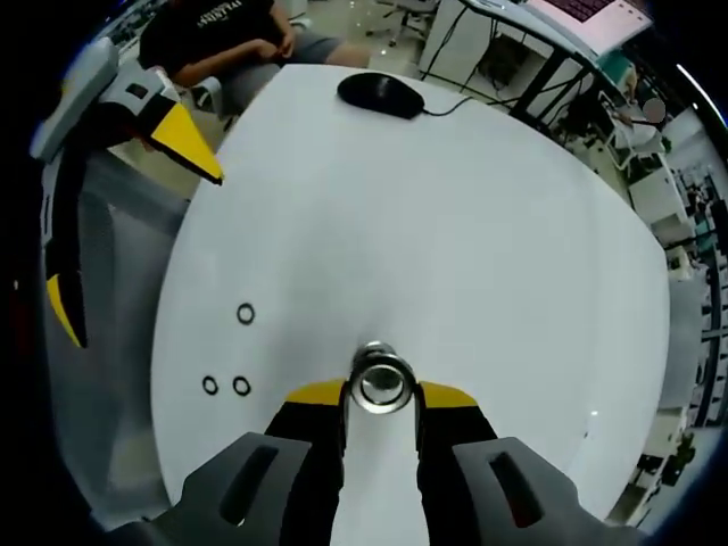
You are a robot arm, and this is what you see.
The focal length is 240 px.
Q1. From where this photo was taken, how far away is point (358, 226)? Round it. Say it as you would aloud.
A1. twenty-two centimetres

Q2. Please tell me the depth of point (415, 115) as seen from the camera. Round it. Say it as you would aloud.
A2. twenty-five centimetres

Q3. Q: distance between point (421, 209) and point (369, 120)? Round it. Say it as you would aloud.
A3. thirteen centimetres

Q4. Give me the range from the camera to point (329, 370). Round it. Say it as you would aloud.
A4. nineteen centimetres

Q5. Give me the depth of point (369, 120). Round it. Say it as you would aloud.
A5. twenty-four centimetres

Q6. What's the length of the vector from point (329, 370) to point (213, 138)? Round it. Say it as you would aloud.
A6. one hundred nineteen centimetres

